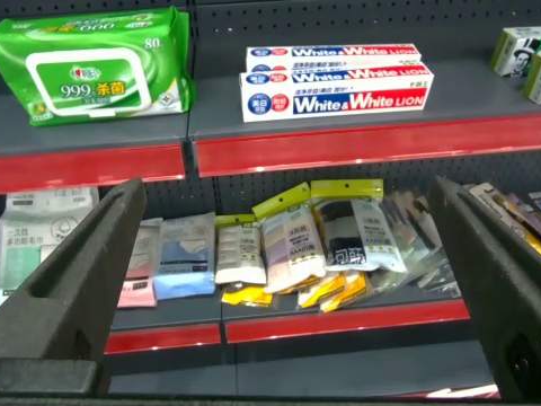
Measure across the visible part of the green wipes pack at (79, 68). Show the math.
Actual span ≈ 19.0 cm
Edges: (1, 74), (185, 60)
Span in pixels = √((185 − 1)² + (74 − 60)²) = 185 px
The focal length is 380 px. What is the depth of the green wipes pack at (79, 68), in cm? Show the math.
Depth = focal length × actual span ÷ span in pixels = 380 × 19.0 ÷ 185 = 39.0 cm
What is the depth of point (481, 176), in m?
0.889
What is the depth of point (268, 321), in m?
0.705
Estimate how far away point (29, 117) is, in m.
0.454
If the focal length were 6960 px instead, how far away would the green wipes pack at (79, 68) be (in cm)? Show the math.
Depth = focal length × actual span ÷ span in pixels = 6960 × 19.0 ÷ 185 = 714.8 cm
